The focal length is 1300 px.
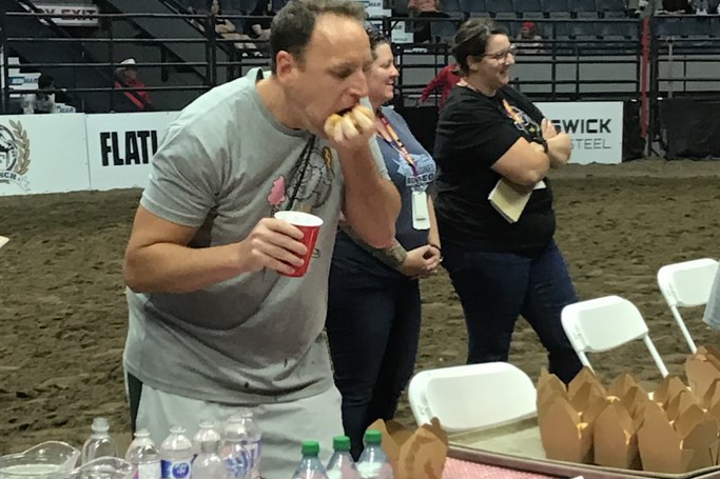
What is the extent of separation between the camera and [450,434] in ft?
10.1

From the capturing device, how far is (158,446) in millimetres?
2765

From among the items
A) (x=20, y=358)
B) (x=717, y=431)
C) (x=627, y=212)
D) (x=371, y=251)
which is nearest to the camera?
(x=717, y=431)

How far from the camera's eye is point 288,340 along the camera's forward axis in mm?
2817

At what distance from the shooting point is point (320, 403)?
9.48 ft

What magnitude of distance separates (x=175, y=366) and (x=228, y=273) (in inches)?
13.6

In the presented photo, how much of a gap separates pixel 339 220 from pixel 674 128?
45.0ft

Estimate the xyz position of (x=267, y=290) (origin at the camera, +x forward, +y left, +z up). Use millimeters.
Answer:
(2762, 197, -108)

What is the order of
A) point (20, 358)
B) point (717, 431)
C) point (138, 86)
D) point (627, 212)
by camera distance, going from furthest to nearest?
point (138, 86)
point (627, 212)
point (20, 358)
point (717, 431)

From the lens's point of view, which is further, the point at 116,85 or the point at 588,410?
the point at 116,85

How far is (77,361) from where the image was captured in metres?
6.50

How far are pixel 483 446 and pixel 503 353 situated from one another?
5.62 feet

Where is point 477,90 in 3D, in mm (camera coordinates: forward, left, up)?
(4495, -402, 514)

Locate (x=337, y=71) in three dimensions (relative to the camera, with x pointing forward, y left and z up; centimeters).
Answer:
(255, 4, 33)

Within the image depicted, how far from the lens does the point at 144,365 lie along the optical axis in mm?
2852

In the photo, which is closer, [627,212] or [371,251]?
[371,251]

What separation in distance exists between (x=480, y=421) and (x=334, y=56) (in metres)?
1.18

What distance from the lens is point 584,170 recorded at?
14729mm

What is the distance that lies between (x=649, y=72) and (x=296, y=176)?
14.8m

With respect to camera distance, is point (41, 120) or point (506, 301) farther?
point (41, 120)

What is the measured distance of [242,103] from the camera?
2.69 m

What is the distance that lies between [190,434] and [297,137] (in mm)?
674

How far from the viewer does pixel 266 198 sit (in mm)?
2710
